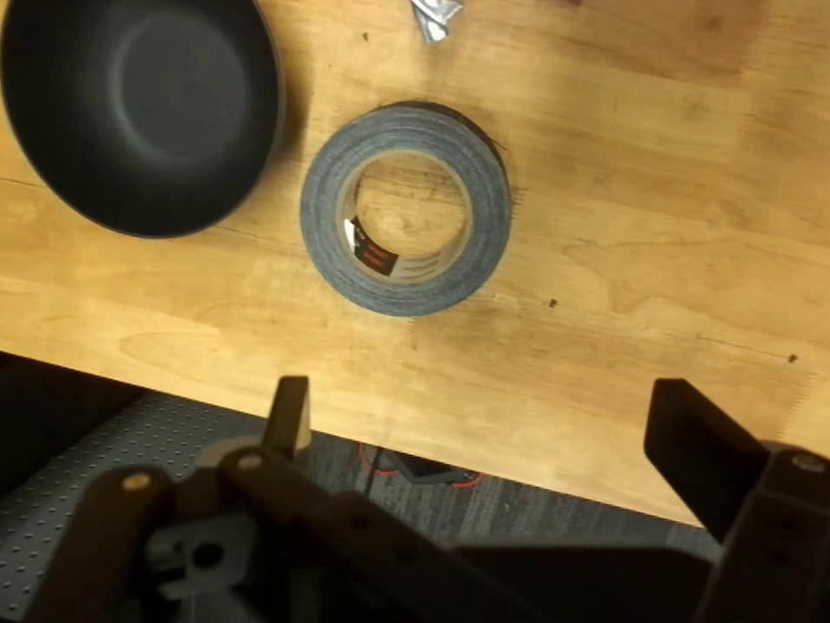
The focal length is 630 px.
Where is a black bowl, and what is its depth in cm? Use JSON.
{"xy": [136, 112], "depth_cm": 42.6}
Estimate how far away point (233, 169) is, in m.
0.422
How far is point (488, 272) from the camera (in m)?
0.384
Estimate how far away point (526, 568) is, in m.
0.091
